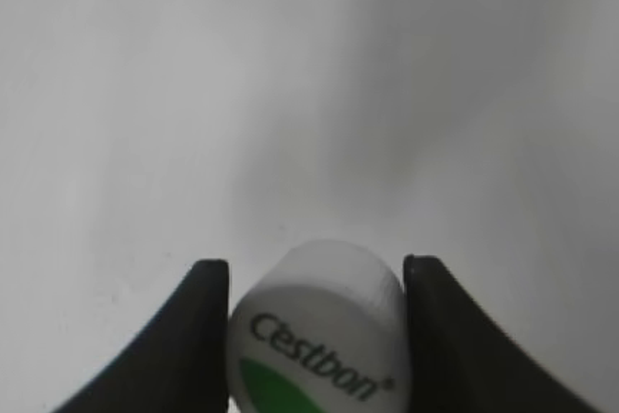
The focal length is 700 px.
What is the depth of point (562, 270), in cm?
15.7
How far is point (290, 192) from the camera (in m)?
0.157
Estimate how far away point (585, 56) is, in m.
0.148
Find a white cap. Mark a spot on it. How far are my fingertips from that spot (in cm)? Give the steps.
Where the fingertips would meet: pixel (318, 316), depth ~ 12.1 cm
White cap: pixel (318, 372), depth ~ 10.0 cm
Forward = object depth - fingertip depth = 10.0 - 12.1 = -2.1 cm
Right of the fingertips ~ 0.0 cm
Down from the fingertips ~ 0.3 cm
Distance = sqrt(forward**2 + right**2 + down**2) = sqrt((-2.1)**2 + 0.0**2 + 0.3**2) = 2.1 cm
